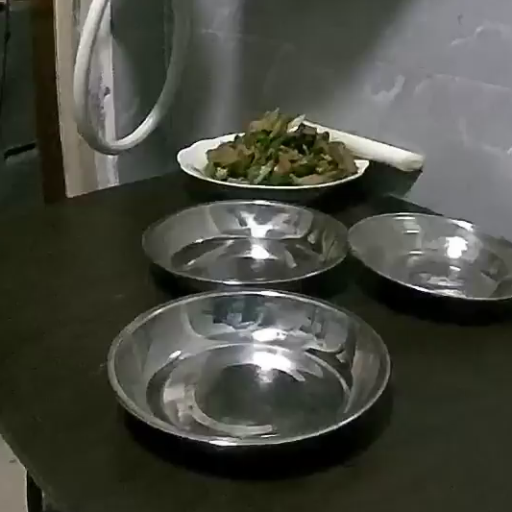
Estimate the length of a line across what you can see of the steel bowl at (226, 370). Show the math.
Actual size ≈ 16.6 cm
Edge pixels: (109, 378), (389, 361)
Apparent size = √((389 - 109)² + (378 - 361)²) = 281 px
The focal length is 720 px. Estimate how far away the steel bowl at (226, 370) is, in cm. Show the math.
Distance = focal length · actual size / apparent size = 720 · 16.6 / 281 = 42.5 cm
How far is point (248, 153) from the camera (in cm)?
70.0
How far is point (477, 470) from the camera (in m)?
0.39
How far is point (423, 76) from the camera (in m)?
0.68
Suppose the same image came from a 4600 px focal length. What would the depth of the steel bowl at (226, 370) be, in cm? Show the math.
Distance = focal length · actual size / apparent size = 4600 · 16.6 / 281 = 271.7 cm
